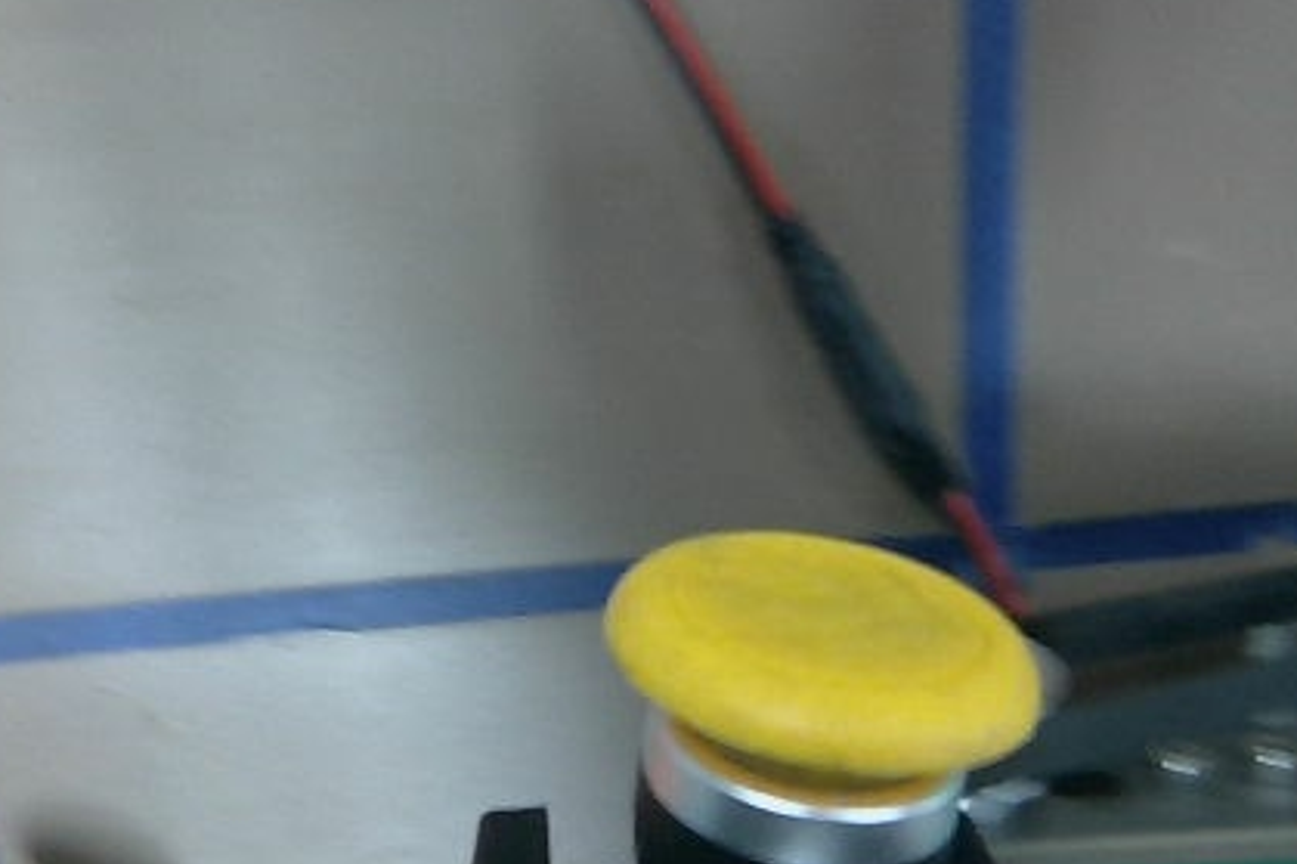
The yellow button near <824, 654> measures 3.8 cm across.
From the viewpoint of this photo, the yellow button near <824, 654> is 12.4 cm away.
